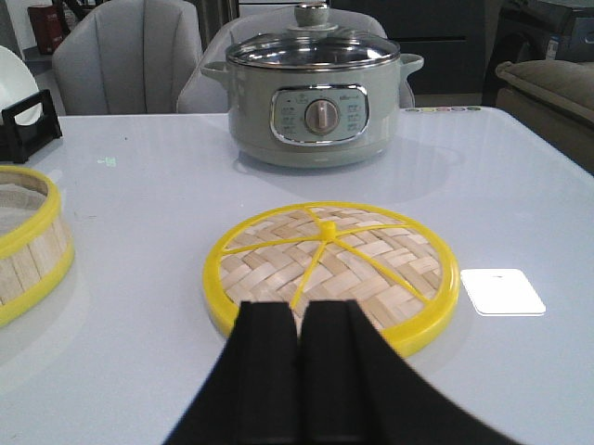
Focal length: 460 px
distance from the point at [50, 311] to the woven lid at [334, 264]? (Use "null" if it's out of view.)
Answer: About 9.4 inches, straight-line.
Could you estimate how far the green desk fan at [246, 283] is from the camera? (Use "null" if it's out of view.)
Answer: null
